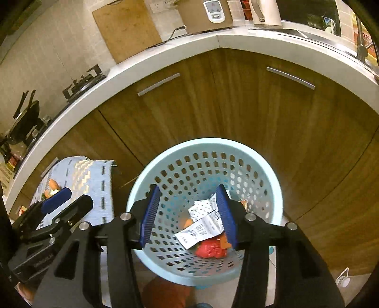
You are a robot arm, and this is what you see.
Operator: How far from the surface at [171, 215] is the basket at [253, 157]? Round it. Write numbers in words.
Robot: Twenty-six centimetres
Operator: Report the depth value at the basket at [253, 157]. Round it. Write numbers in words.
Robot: Twenty-four centimetres
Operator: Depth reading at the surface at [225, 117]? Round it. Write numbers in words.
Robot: Sixty-two centimetres
